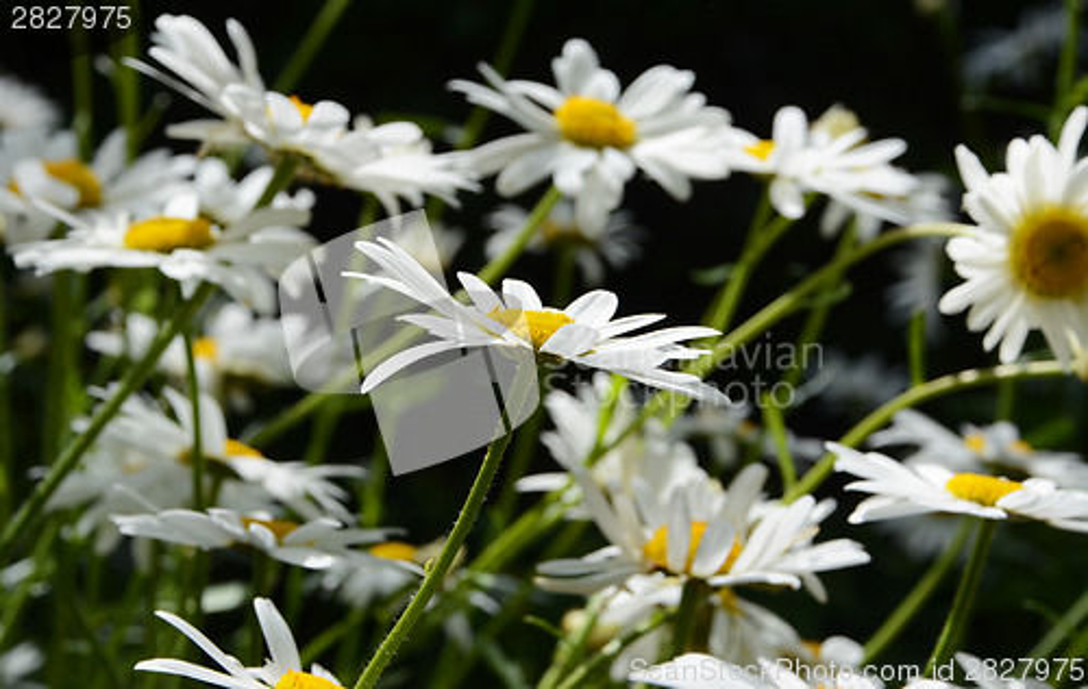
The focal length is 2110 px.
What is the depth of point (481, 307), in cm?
30.8
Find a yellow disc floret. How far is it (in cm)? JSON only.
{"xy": [693, 548], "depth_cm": 35.7}
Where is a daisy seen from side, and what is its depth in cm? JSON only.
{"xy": [181, 248], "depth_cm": 38.1}
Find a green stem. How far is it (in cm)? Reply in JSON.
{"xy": [788, 305], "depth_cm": 41.1}
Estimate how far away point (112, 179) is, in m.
0.468
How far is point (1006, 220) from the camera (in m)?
0.372
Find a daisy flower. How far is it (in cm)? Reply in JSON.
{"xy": [532, 327], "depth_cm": 30.3}
